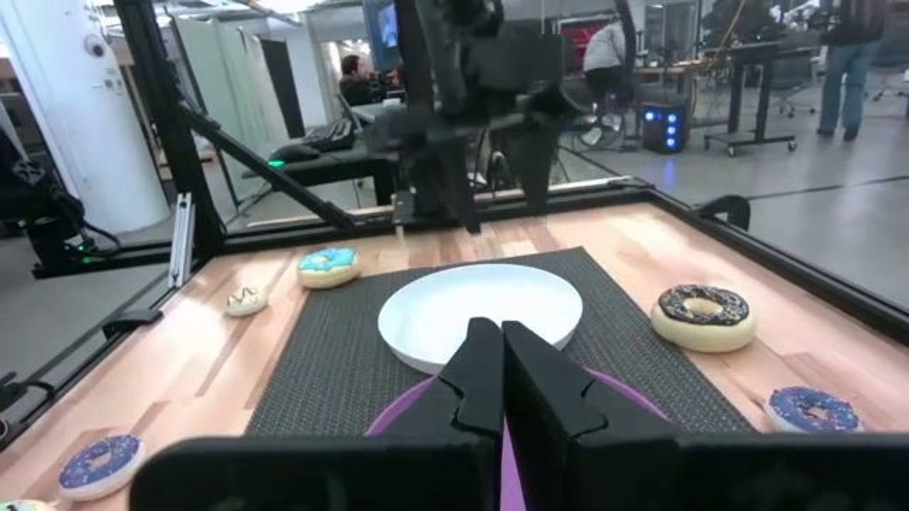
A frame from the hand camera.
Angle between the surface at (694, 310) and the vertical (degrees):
87
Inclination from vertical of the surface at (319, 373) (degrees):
88
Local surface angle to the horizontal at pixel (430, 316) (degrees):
2
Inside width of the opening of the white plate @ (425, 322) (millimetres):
183
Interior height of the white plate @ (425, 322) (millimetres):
19
